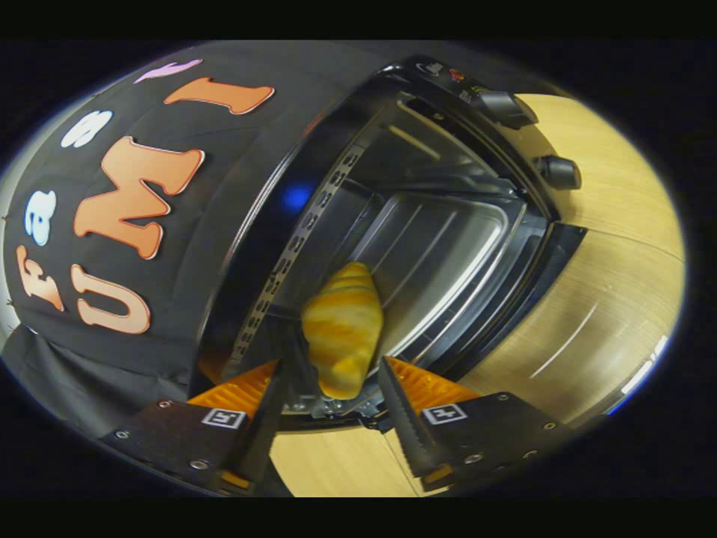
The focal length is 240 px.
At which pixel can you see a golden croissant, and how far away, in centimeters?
[343, 320], 17.8 centimeters

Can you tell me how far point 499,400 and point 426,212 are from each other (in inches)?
6.85

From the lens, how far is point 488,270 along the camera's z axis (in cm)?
13.4

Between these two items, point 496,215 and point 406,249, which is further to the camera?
point 406,249

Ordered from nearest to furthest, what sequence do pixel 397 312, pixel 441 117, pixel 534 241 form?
pixel 441 117, pixel 534 241, pixel 397 312

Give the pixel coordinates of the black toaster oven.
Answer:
[264, 224]

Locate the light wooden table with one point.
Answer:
(600, 300)

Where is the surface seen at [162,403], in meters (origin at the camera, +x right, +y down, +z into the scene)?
(-0.072, 0.059, 0.055)

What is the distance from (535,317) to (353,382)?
0.472 ft

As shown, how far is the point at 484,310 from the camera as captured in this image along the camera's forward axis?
15.1 cm

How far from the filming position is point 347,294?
0.197 metres

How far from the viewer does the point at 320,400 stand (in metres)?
0.198

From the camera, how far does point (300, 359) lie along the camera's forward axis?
0.258 metres

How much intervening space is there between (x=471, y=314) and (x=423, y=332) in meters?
0.036

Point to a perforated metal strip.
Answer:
[293, 246]

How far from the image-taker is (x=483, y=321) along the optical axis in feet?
0.486

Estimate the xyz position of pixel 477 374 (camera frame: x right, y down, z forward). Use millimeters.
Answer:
(97, 92, 159)

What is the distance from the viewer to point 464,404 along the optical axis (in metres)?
0.074

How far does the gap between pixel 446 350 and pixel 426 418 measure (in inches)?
3.98

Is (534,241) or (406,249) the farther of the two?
(406,249)

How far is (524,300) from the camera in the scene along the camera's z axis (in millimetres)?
137
